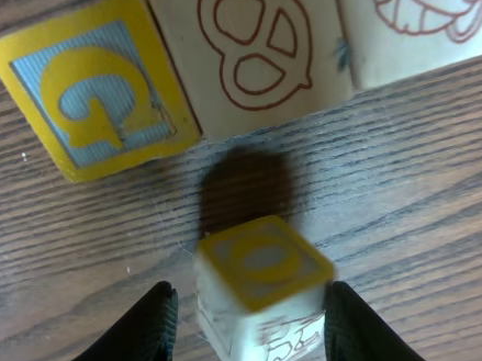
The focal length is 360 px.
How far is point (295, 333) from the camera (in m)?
0.094
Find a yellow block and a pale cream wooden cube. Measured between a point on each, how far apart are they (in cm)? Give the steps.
Yellow block: pixel (82, 66), depth ≈ 6.2 cm
Pale cream wooden cube: pixel (265, 273), depth ≈ 9.4 cm
Offset in the image plane ≈ 5.6 cm
Depth offset = 9.4 − 6.2 = 3.2 cm
Straight-line distance = √(offset in the image plane² + depth offset²) = √(5.6² + 3.2²) = 6.4 cm
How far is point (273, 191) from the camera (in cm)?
11.1
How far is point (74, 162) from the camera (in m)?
0.071
